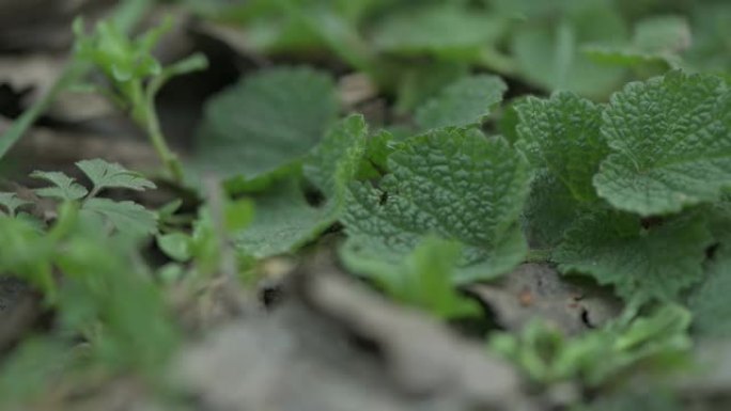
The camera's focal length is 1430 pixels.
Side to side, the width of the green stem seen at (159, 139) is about 0.3 centimetres.
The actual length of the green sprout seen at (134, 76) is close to 4.3 centimetres.
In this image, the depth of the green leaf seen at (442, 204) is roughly 30.9 centimetres.
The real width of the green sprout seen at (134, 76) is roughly 2.6 centimetres.
